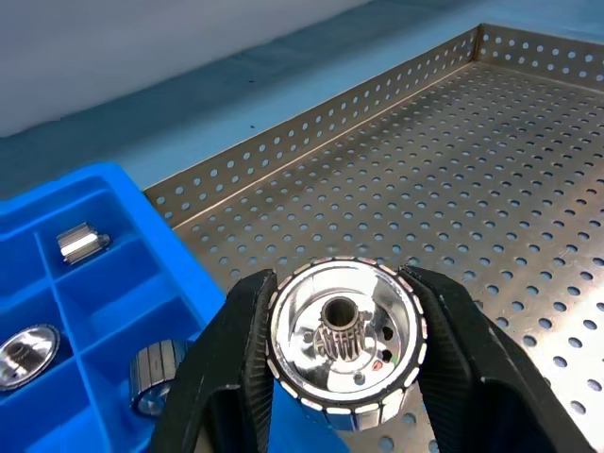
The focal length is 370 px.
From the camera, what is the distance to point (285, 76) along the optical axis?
1.607ft

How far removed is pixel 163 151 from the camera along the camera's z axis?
407 mm

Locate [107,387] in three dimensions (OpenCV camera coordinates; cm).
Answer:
(-9.8, 7.8, 18.0)

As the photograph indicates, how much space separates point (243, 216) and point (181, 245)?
0.11 meters

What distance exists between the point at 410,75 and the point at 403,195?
180 mm

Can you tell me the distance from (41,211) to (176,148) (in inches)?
7.18

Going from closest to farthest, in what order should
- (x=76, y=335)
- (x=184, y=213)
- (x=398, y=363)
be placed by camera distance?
(x=398, y=363) < (x=76, y=335) < (x=184, y=213)

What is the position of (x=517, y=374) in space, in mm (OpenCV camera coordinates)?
(36, 25, 63)

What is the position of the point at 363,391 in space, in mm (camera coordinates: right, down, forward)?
(12, 33, 75)

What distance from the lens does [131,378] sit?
17.4cm

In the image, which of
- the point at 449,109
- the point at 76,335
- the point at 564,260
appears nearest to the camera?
the point at 76,335

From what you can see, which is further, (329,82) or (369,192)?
(329,82)

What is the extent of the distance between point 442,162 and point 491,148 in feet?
0.16

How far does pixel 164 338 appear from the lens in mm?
203

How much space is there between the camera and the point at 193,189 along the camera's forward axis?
1.004ft

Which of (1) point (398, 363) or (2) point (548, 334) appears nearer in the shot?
(1) point (398, 363)

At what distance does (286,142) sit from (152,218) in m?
0.16

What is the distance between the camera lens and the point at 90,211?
265 millimetres

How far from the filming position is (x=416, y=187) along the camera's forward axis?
1.029 ft

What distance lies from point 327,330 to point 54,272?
20.9cm

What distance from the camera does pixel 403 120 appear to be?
0.38 metres

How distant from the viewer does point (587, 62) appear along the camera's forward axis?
14.91 inches

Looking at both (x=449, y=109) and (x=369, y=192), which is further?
(x=449, y=109)
